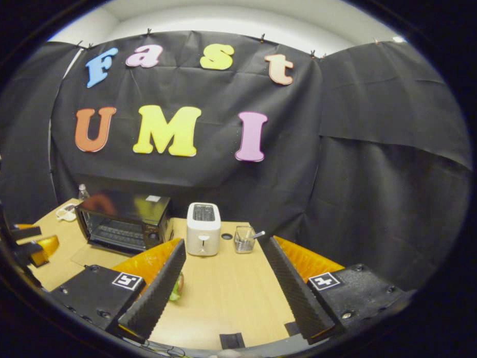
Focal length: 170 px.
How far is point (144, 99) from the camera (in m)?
0.753
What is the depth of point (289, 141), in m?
0.863
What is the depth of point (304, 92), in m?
0.794
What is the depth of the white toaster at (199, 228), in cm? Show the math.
Real size ≈ 11.2 cm
Opposite edges: (187, 228), (220, 230)
Size in the image = √((220 - 187)² + (230 - 228)²) = 33 px
Distance from the camera = focal length × real size / size in the image = 170 × 11.2 / 33 = 57.7 cm
